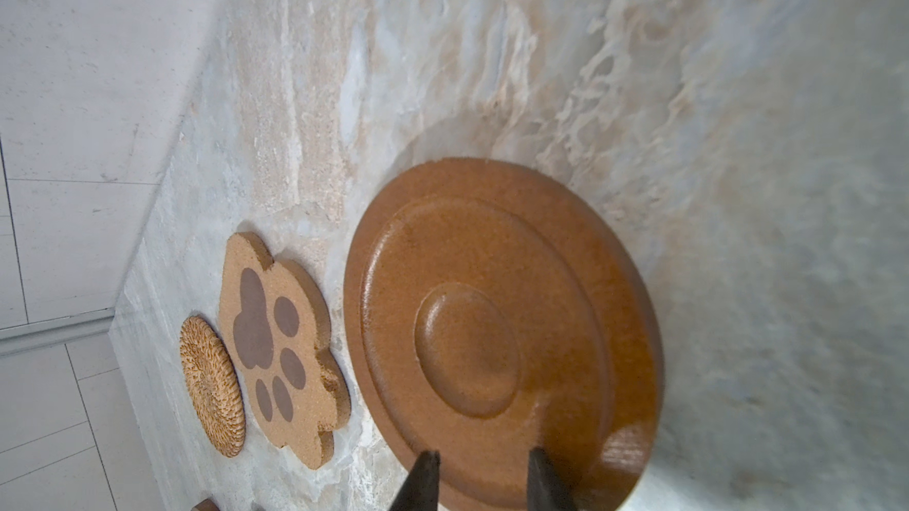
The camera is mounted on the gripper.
Specify the displacement of the fingertips to the brown wooden coaster near 501,325, resolved along the gripper's left-right, up-down and forward-back axes.
A. 0.9 centimeters right; 3.2 centimeters down; 1.9 centimeters forward
B. 0.9 centimeters right; 3.2 centimeters up; 1.9 centimeters forward
B
